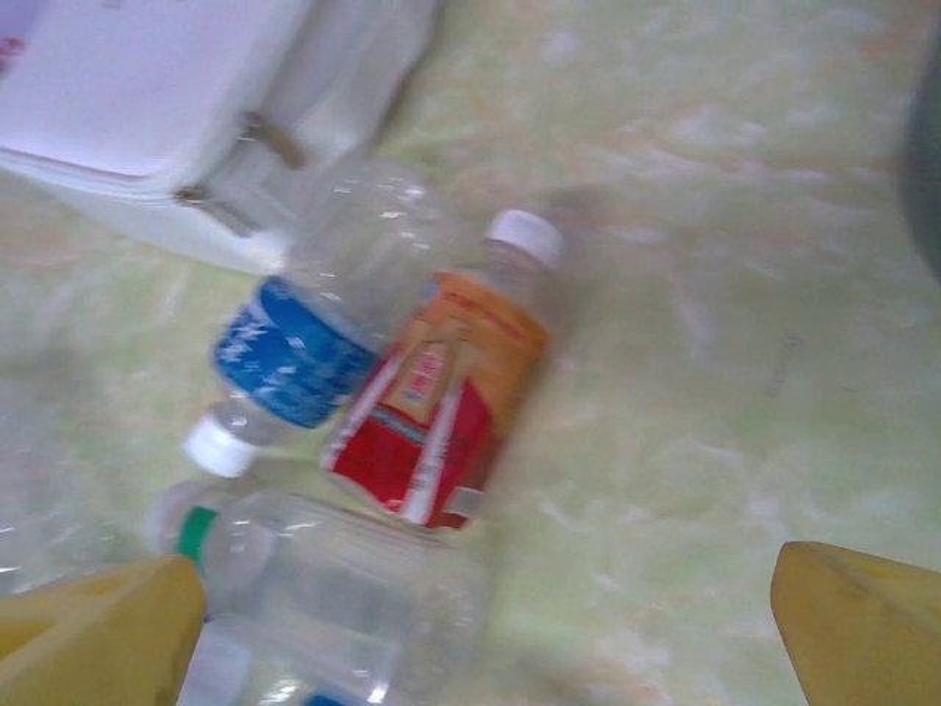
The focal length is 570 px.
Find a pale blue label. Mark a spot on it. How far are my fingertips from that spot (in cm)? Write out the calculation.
Where the fingertips would meet: at (485, 578), depth ≈ 9.3 cm
Pale blue label: at (280, 353), depth ≈ 24.1 cm
Forward = object depth − fingertip depth = 24.1 − 9.3 = 14.8 cm
Right of the fingertips ≈ -8.4 cm
Down from the fingertips ≈ -3.7 cm
Total distance = √(forward² + right² + down²) = √(14.8² + (-8.4)² + (-3.7)²) = 17.4 cm
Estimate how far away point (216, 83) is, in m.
0.26
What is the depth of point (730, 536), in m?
0.21
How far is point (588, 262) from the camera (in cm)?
26.7
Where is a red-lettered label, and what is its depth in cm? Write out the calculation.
Pixel: (419, 437)
Edge pixels: (385, 509), (503, 297)
Size in pixels = √((503 − 385)² + (509 − 297)²) = 243 px
Real size ≈ 8.9 cm
Depth = focal length × real size ÷ size in pixels = 570 × 8.9 ÷ 243 = 20.9 cm
